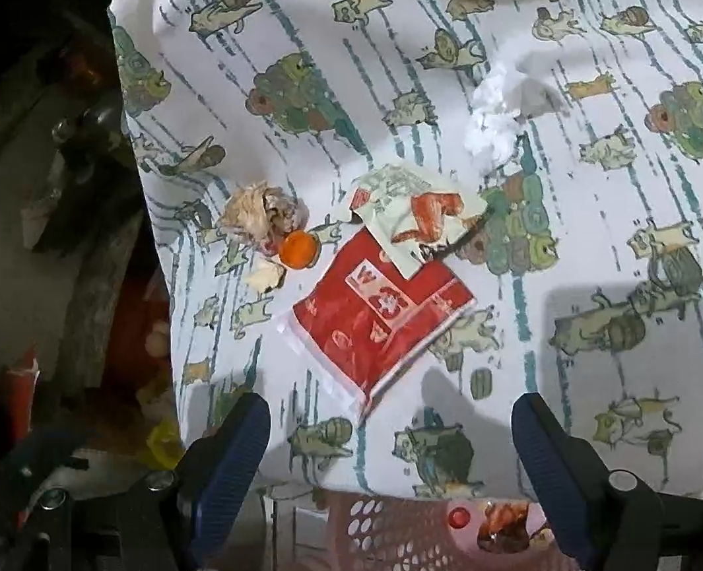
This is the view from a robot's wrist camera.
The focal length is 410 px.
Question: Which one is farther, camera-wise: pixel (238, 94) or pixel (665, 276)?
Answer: Pixel (238, 94)

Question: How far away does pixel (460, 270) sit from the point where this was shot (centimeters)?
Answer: 24.6 cm

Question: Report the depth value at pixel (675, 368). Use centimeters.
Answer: 15.1 cm

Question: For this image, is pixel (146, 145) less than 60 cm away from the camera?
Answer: Yes

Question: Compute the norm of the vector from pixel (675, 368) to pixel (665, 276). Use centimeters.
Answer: 5.1 cm

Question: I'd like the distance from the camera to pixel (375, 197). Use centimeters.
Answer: 29.0 cm

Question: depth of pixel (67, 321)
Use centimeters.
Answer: 68.8 cm

